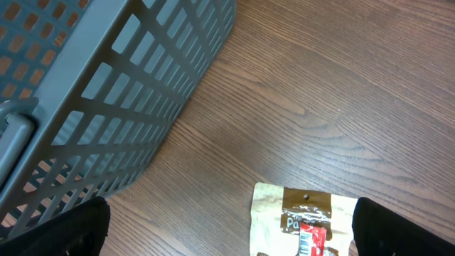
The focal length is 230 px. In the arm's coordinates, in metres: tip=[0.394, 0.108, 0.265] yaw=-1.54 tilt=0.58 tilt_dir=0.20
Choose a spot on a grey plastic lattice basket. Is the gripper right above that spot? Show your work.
Grey plastic lattice basket: pixel (116, 55)
Going straight down, the gripper lands at: (246, 168)
Error right in the picture ≈ -0.078 m
Error up in the picture ≈ 0.086 m
Picture right, in the arm's axes = (cos(yaw), sin(yaw)) = (cos(-1.54), sin(-1.54)) = (0.031, -1.000)
Picture up, in the arm's axes = (-sin(yaw), cos(yaw)) = (1.000, 0.031)
Move = error right × picture right + error up × picture up = -0.078 × (0.031, -1.000) + 0.086 × (1.000, 0.031) = (0.084, 0.081) m
Target = tip + move = (0.394, 0.108) + (0.084, 0.081) = (0.478, 0.189) m
Distance to move = √(0.084² + 0.081²) = 0.117 m
Lined up (within 0.02 m)? 0.117 ≥ 0.02, so no
